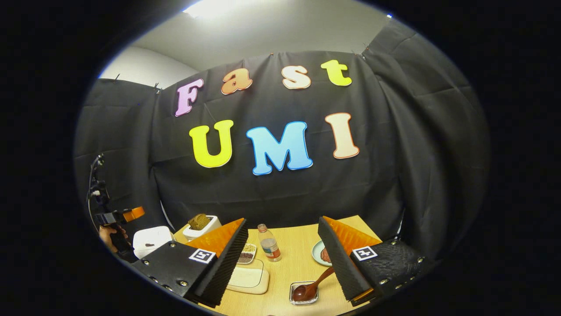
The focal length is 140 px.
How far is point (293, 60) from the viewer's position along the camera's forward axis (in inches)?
31.68

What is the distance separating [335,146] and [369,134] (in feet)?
0.820

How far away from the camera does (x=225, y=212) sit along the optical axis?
32.25 inches

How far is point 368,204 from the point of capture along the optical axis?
74.2 cm

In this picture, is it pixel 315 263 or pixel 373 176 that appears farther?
pixel 373 176

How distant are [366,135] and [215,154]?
94.3 centimetres

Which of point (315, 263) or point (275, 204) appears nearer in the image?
point (315, 263)

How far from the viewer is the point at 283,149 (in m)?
0.804

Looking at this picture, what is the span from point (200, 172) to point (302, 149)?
0.659m

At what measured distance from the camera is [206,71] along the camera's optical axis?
31.93 inches

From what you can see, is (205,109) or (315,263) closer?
(315,263)

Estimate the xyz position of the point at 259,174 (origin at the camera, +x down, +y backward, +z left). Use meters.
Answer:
(0.094, -0.810, 0.131)

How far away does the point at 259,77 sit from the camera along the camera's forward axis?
2.640ft

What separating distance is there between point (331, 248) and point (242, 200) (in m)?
0.803

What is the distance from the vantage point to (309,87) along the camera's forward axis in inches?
31.12

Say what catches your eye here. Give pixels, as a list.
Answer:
- small clear dish (297, 301)
- rice cooker (150, 240)

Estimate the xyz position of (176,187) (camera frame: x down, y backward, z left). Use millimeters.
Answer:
(224, -794, 757)

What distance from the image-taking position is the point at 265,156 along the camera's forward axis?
81.1 cm
